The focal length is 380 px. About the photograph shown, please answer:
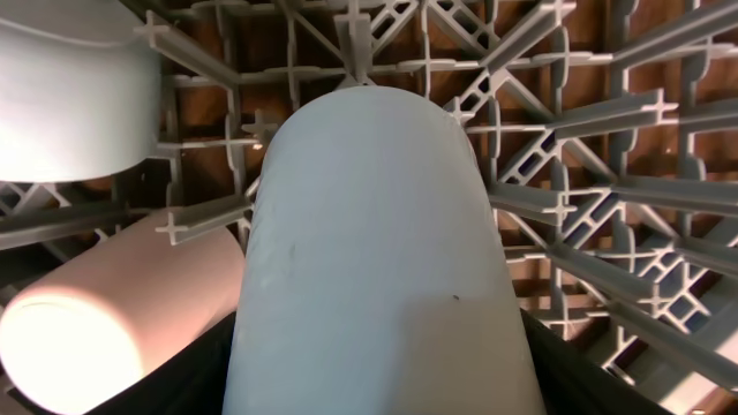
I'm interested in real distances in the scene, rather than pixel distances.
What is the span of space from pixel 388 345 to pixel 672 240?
0.764ft

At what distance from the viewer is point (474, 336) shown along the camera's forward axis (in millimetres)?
67

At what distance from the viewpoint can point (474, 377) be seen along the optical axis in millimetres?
63

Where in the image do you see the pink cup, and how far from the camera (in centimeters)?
(117, 311), 13.6 centimeters

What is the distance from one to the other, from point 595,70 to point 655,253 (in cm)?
11.1

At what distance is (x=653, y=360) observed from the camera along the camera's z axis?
0.771ft

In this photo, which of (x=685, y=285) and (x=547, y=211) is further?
(x=685, y=285)

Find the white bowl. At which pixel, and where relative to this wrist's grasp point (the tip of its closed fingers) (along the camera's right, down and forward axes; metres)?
[69,92], offset (-0.102, -0.074, 0.033)

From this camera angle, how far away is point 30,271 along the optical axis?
0.207 meters

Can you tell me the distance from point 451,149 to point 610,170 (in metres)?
0.168

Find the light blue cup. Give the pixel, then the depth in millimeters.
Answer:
(369, 254), 71 millimeters

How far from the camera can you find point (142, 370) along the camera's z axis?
5.56 inches

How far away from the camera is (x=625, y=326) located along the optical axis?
7.93 inches

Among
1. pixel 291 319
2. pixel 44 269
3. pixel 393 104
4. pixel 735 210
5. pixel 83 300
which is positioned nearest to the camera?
pixel 291 319

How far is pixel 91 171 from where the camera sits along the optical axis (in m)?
0.145

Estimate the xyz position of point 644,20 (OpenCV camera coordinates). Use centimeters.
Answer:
(15.5, -10.3, 20.6)

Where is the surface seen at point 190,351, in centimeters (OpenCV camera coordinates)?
(-3.3, 2.8, 7.0)

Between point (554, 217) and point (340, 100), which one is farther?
point (554, 217)

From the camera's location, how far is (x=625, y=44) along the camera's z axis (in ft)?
0.669

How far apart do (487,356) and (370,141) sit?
5.2 centimetres
